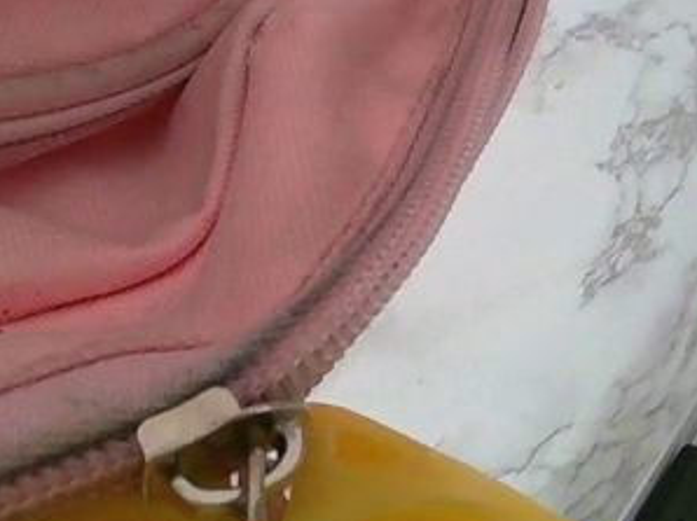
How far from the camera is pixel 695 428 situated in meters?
0.466

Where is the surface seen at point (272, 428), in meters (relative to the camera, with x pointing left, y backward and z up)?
(0.007, -0.080, -0.014)

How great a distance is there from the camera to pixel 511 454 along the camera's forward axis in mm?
362

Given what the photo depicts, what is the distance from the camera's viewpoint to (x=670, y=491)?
1.445ft

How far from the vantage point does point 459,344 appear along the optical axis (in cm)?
33.5

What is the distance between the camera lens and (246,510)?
7.0cm

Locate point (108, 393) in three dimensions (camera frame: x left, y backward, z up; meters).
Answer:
(0.019, -0.071, -0.010)

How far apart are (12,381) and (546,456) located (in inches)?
13.09

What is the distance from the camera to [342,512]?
0.073 meters

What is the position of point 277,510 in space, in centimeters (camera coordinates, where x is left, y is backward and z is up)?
(0.6, -7.1, -1.9)

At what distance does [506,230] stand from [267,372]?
0.277m

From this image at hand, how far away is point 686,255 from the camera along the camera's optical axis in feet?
1.450

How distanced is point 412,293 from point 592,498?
151 millimetres

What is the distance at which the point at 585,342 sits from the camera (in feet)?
1.279

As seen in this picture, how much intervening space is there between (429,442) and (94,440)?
0.880 feet

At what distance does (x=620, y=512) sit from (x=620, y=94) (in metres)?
0.183

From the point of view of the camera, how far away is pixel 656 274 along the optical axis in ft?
1.394
